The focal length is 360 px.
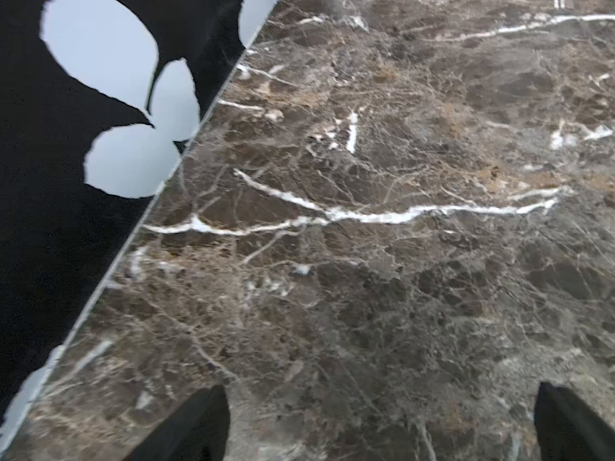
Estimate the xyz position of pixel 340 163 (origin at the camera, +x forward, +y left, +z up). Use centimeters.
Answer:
(26.5, -2.5, 4.6)

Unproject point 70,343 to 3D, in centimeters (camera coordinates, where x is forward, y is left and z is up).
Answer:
(25.9, 13.6, -6.1)

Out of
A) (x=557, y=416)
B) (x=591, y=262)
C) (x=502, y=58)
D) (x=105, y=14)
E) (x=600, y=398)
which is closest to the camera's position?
(x=557, y=416)

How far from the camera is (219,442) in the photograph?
0.339 ft

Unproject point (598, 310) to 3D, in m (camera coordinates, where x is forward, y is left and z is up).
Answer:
(0.170, -0.153, -0.041)

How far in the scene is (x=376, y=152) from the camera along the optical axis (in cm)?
25.9

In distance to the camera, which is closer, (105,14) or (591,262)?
(591,262)

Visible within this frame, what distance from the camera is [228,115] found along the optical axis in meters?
0.321

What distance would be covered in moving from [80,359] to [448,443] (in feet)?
0.693

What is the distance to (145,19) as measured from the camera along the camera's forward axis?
1.056ft

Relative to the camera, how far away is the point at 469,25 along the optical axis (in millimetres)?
296

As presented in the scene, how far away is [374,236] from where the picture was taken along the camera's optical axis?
230mm

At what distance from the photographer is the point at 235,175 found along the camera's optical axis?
286 mm

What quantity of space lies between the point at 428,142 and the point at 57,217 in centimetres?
26.1

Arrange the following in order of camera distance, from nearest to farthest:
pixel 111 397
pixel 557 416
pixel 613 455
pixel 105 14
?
pixel 613 455, pixel 557 416, pixel 111 397, pixel 105 14

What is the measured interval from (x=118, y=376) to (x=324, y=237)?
0.134 m

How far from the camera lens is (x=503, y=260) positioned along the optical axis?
19.7 cm

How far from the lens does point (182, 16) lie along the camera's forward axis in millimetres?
352

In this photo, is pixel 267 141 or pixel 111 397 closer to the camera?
pixel 111 397

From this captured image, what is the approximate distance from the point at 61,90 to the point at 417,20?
0.283 metres

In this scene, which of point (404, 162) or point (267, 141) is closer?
point (404, 162)

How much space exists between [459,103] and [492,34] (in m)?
0.085

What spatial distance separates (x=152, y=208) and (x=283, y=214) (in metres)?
0.101
